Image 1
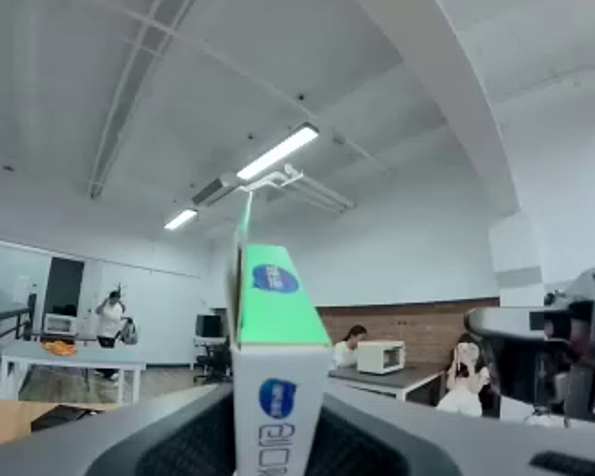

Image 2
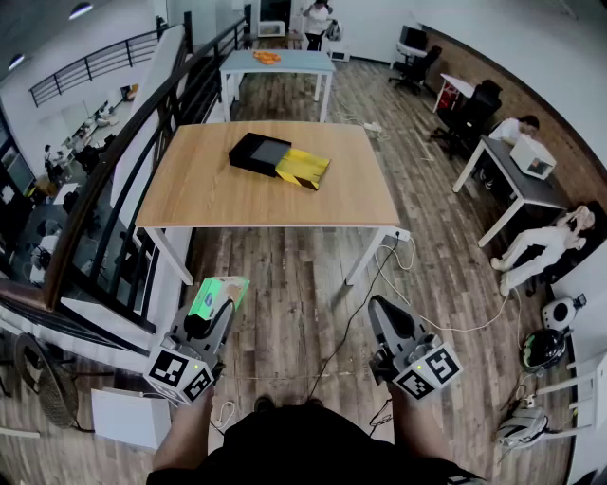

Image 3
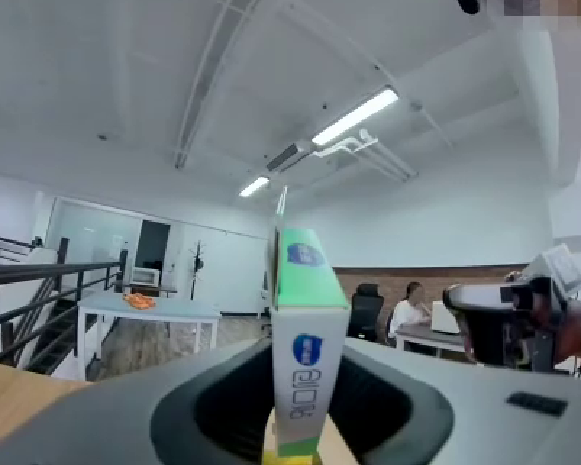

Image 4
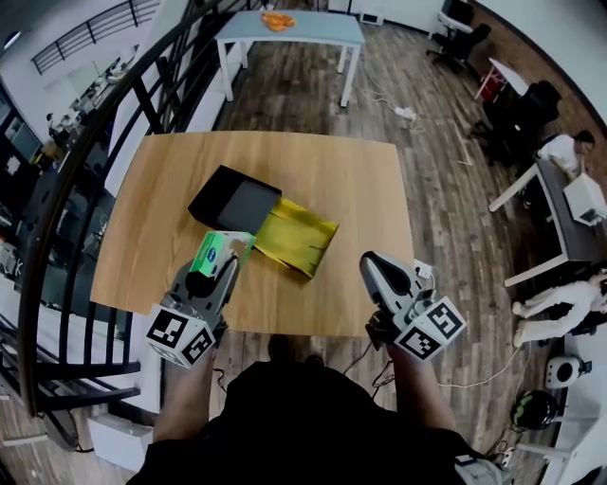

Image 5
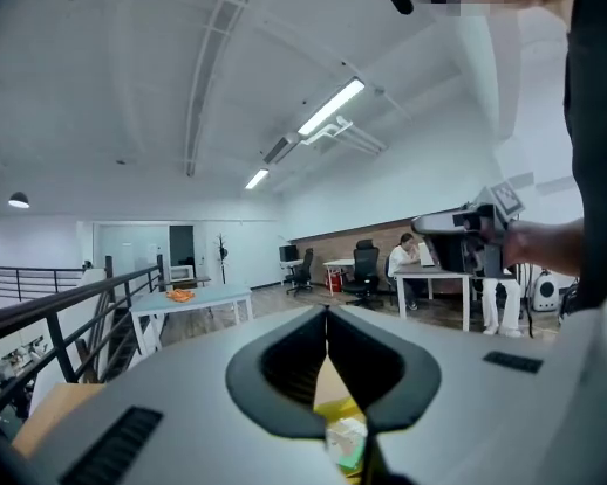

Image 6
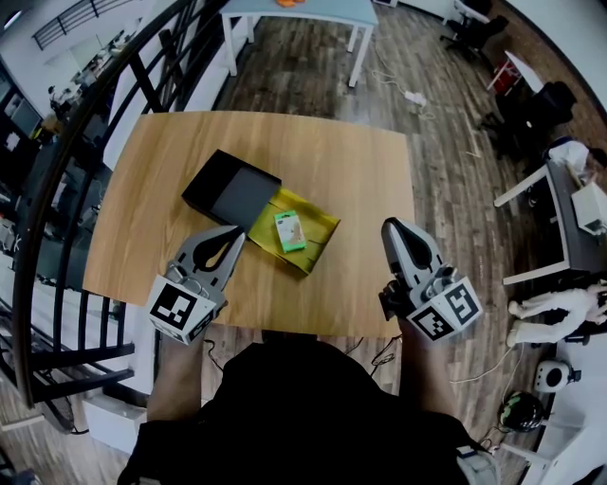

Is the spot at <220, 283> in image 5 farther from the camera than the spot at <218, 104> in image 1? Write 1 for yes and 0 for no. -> 1
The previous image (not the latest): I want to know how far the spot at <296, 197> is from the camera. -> 16.9 feet
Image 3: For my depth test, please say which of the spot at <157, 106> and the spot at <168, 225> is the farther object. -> the spot at <168, 225>
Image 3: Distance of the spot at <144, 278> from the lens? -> 9.9 feet
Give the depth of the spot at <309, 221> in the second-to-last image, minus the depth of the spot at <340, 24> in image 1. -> 9.5 feet
